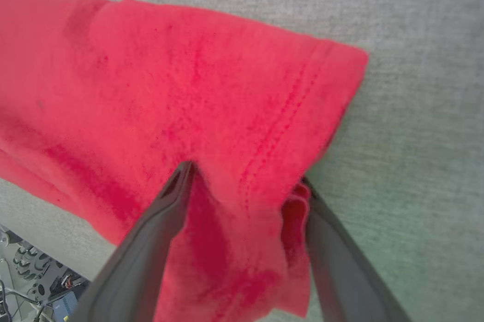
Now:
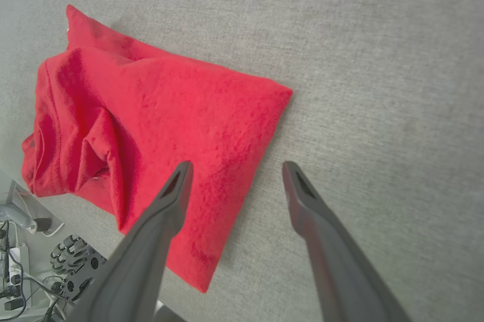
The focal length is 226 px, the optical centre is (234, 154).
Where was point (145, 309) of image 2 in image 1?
on the gripper
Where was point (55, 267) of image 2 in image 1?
[21, 273]
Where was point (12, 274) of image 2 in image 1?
out of view
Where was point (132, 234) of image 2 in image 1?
on the gripper
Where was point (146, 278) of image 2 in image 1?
on the gripper
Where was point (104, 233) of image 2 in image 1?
[11, 210]
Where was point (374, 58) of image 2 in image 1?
out of view
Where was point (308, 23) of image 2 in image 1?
out of view
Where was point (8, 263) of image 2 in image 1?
out of view
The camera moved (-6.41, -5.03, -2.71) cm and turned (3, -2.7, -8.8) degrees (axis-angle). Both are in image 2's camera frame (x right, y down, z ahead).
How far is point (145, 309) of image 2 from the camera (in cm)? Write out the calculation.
Match in image 1: it moves with the camera, so can't triangulate
Estimated depth ≈ 5.8 cm
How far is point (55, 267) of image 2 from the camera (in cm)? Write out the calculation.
Match in image 1: (21, 273)
Lens distortion: too large to triangulate
Estimated depth ≈ 49.9 cm
